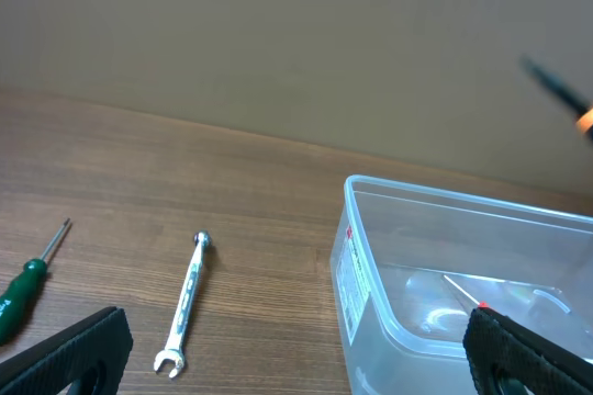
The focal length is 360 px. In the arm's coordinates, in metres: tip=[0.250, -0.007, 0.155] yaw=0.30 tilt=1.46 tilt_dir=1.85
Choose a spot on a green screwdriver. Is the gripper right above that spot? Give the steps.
Green screwdriver: at (0, 322)
Where the gripper would land: below the picture
Gap right in the picture ≈ -0.169 m
Gap up in the picture ≈ 0.091 m
Picture right, in the arm's axes = (cos(yaw), sin(yaw)) = (cos(0.30), sin(0.30)) = (0.955, 0.296)
Picture up, in the arm's axes = (-sin(yaw), cos(yaw)) = (-0.296, 0.955)
Move = gap right × picture right + gap up × picture up = -0.169 × (0.955, 0.296) + 0.091 × (-0.296, 0.955) = (-0.188, 0.037) m
New position = tip + move = (0.250, -0.007) + (-0.188, 0.037) = (0.062, 0.030) m
Length of the move = √((-0.188)² + 0.037²) = 0.192 m
Lined up (within 0.02 m)? 0.192 ≥ 0.02, so no
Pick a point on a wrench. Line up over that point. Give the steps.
Wrench: at (171, 354)
Where the gripper would land: below the picture
Gap right in the picture ≈ -0.055 m
Gap up in the picture ≈ 0.087 m
Picture right, in the arm's axes = (cos(yaw), sin(yaw)) = (cos(0.30), sin(0.30)) = (0.955, 0.296)
Picture up, in the arm's axes = (-sin(yaw), cos(yaw)) = (-0.296, 0.955)
Move = gap right × picture right + gap up × picture up = -0.055 × (0.955, 0.296) + 0.087 × (-0.296, 0.955) = (-0.078, 0.067) m
New position = tip + move = (0.250, -0.007) + (-0.078, 0.067) = (0.172, 0.060) m
Length of the move = √((-0.078)² + 0.067²) = 0.103 m
Already lined up (within 0.02 m)? 0.103 ≥ 0.02, so no
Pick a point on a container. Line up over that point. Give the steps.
Container: at (552, 264)
Where the gripper would land: below the picture
Gap right in the picture ≈ 0.320 m
Gap up in the picture ≈ 0.235 m
Picture right, in the arm's axes = (cos(yaw), sin(yaw)) = (cos(0.30), sin(0.30)) = (0.955, 0.296)
Picture up, in the arm's axes = (-sin(yaw), cos(yaw)) = (-0.296, 0.955)
Move = gap right × picture right + gap up × picture up = 0.320 × (0.955, 0.296) + 0.235 × (-0.296, 0.955) = (0.236, 0.319) m
New position = tip + move = (0.250, -0.007) + (0.236, 0.319) = (0.486, 0.312) m
Length of the move = √(0.236² + 0.319²) = 0.397 m
Already lined up (within 0.02 m)? 0.397 ≥ 0.02, so no
